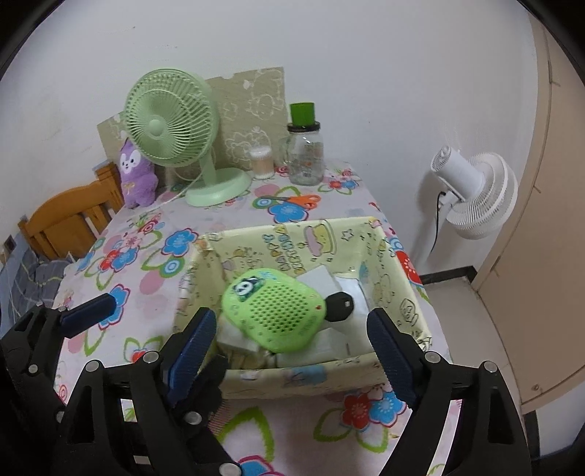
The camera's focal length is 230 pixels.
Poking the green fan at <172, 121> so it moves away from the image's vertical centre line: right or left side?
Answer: Right
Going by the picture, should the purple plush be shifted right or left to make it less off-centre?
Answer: Right
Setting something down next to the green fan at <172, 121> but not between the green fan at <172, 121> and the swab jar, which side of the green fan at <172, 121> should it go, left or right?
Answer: Left
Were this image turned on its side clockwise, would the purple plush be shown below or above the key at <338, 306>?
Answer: Above
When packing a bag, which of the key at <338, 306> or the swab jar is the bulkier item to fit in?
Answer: The swab jar
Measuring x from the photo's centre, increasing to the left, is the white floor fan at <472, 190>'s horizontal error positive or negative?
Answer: Negative
